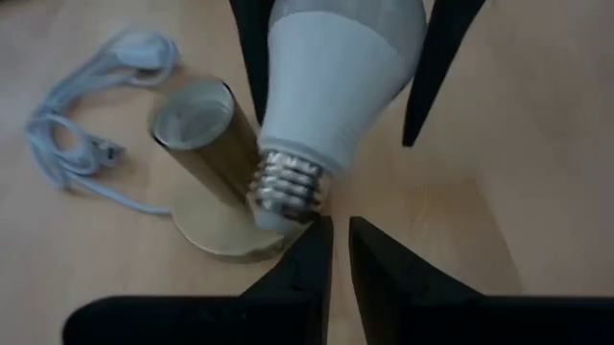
* **more distant of the spot at <143, 204> / the brass socket at pixel <196, 125>:** spot at <143, 204>
* **measured depth of the white frosted lightbulb at pixel <331, 67> (cm):** 9.6
* **direct distance the white frosted lightbulb at pixel <331, 67>–the brass socket at pixel <196, 125> (cm):** 8.0
* **depth of the spot at <133, 286> (cm):** 19.0
* **est. distance the spot at <133, 286> to the spot at <368, 42> (cm):** 19.1
* **camera depth of the spot at <284, 30> (cm):** 10.2
* **3D distance between the spot at <284, 30> and the spot at <320, 142> (cm):** 3.9
* **nearest to cam (the spot at <368, 42>|the spot at <404, 229>):** spot at <368, 42>
